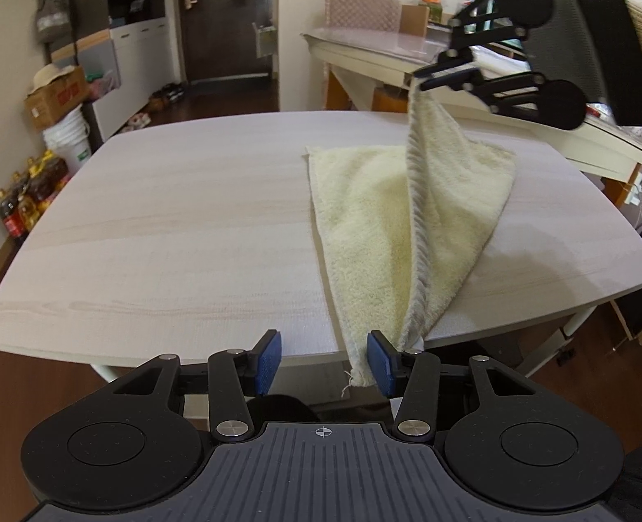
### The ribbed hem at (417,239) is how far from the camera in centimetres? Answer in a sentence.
The distance between the camera and the ribbed hem at (417,239) comes out to 20.6 centimeters.

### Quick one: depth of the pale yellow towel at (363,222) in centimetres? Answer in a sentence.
The pale yellow towel at (363,222) is at a depth of 24.8 centimeters.

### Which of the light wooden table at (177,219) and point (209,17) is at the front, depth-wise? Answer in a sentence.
When the light wooden table at (177,219) and point (209,17) are compared by distance to the camera, the closer is the light wooden table at (177,219).

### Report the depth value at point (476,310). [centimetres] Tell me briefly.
The camera sees point (476,310) at a depth of 18.9 centimeters.

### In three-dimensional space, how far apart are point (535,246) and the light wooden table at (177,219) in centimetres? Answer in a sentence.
Taking depth into account, point (535,246) and the light wooden table at (177,219) are 32.5 centimeters apart.

